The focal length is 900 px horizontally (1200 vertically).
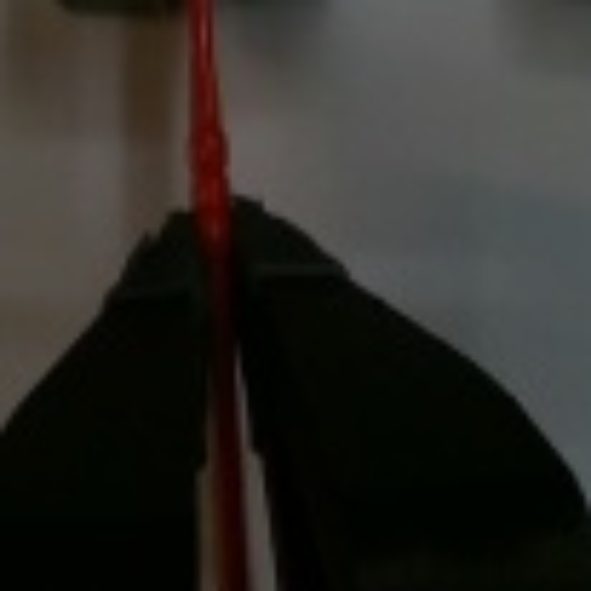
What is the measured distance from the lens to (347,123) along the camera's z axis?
0.156 m

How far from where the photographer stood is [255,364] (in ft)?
0.380

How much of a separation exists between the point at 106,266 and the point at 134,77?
0.026 m

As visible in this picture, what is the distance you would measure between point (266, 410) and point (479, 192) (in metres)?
0.061

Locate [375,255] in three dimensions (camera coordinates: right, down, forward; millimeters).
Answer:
(14, -5, 158)

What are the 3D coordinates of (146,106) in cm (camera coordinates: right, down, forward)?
(-2.6, -2.5, 15.6)

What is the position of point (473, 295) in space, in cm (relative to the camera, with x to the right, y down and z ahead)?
(3.0, 0.0, 15.8)

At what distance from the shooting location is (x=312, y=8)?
0.506ft

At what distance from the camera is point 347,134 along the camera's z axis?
156 millimetres

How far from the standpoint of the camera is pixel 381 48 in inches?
6.10

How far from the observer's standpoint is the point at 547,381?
0.160m

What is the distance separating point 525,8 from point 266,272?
0.216 feet

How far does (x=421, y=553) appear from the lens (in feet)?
0.248

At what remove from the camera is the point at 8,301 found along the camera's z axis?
0.521 feet

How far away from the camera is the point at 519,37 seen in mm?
155

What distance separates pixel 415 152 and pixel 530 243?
0.88 inches

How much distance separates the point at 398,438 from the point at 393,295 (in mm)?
74

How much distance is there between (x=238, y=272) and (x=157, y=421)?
0.035 m
